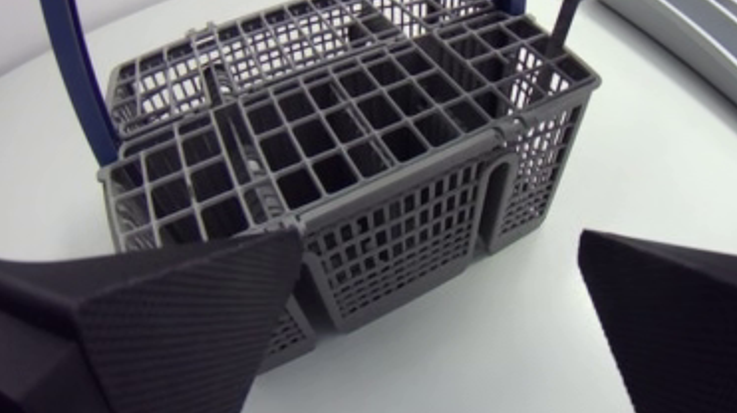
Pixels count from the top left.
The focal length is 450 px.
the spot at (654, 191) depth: 28 centimetres
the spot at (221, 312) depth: 8 centimetres
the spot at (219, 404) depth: 7 centimetres
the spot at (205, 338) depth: 7 centimetres
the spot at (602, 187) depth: 29 centimetres
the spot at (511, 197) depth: 23 centimetres
